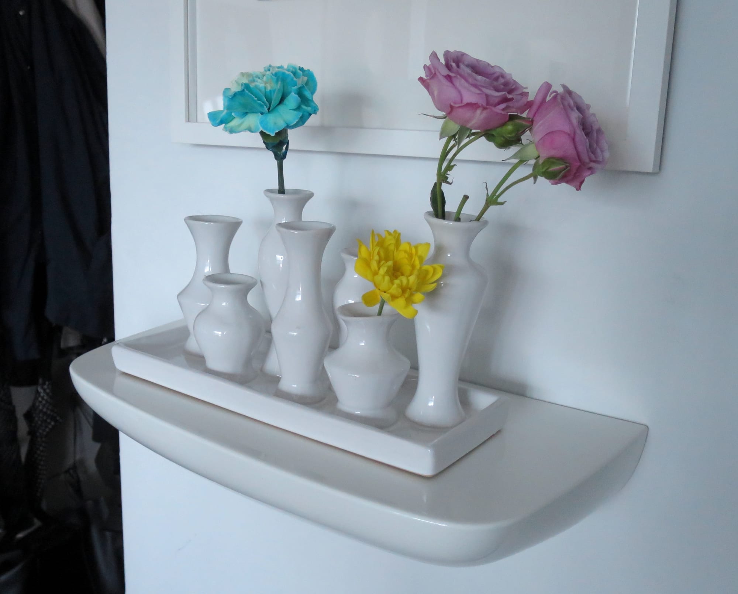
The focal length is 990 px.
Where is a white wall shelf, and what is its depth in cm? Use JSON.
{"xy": [380, 495], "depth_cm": 64.0}
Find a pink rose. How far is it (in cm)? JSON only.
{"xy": [472, 90], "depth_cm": 64.0}
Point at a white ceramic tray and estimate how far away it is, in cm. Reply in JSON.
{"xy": [319, 416], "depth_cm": 70.0}
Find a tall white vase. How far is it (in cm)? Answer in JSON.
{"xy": [446, 321], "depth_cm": 70.3}
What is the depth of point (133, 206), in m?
1.04
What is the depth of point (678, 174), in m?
0.71
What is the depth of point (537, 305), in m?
0.79
